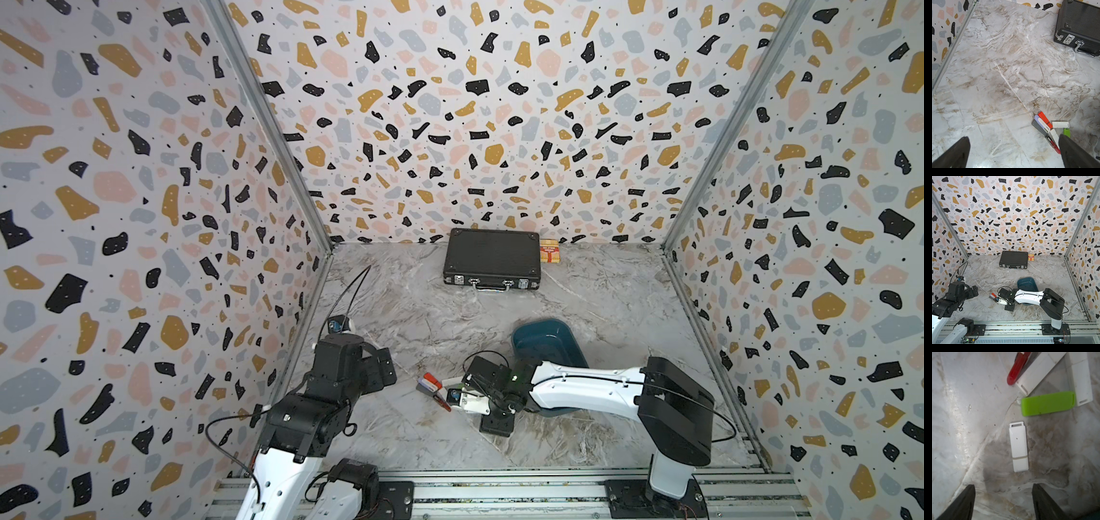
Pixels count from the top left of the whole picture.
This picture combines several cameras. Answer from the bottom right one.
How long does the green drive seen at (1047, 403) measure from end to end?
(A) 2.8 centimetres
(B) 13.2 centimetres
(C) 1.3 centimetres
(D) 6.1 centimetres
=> D
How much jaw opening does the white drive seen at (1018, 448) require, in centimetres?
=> 1.9 centimetres
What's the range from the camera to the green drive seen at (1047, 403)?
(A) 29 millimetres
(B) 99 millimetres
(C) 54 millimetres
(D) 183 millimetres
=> B
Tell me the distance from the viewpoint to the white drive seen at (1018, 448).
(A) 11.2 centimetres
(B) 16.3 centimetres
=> A
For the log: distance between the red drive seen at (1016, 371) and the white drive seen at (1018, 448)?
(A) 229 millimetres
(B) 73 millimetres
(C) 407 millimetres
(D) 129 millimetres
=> B
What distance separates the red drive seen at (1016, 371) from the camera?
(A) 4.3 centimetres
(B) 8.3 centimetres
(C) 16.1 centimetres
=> B
